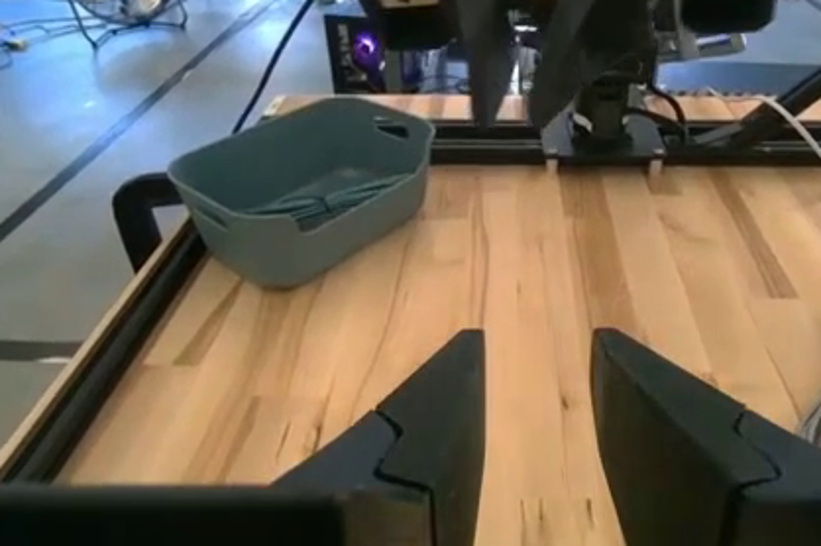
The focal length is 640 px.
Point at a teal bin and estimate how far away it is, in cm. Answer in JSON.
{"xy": [307, 185], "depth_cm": 63.1}
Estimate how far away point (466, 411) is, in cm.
7.7
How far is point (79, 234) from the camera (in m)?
2.079
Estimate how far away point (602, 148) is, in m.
0.664
